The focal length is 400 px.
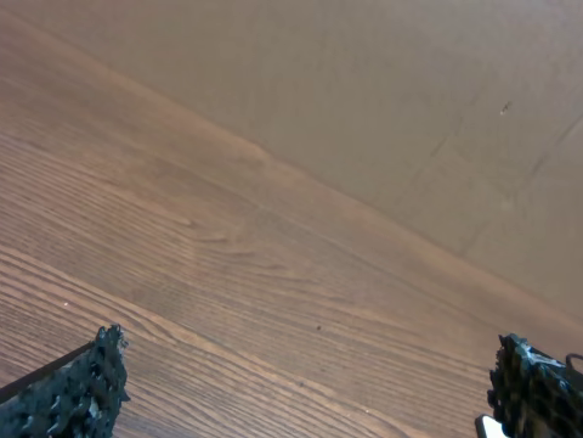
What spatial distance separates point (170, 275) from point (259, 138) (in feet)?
1.109

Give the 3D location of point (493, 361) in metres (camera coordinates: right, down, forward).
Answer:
(0.238, 0.168, 0.448)

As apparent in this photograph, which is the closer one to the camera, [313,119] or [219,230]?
[219,230]

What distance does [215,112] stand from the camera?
60.6 cm

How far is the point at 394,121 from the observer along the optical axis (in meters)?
0.575

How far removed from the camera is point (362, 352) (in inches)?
14.18

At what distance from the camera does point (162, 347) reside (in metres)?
0.274

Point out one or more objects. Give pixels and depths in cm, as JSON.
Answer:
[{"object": "table", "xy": [228, 280], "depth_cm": 35.5}]

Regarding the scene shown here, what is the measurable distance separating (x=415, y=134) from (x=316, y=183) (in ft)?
0.545

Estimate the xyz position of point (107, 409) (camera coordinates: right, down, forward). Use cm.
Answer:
(-4.2, 4.3, 9.2)

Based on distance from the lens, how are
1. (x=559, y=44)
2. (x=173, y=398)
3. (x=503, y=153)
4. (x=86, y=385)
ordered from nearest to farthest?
1. (x=86, y=385)
2. (x=173, y=398)
3. (x=559, y=44)
4. (x=503, y=153)

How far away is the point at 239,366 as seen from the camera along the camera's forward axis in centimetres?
28.8

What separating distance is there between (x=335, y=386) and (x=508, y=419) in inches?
9.47

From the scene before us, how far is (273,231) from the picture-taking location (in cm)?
45.0

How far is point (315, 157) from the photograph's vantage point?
61.6 cm

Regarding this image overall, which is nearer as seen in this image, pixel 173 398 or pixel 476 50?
pixel 173 398

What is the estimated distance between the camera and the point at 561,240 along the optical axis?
0.622 metres

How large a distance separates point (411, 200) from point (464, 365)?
284 mm
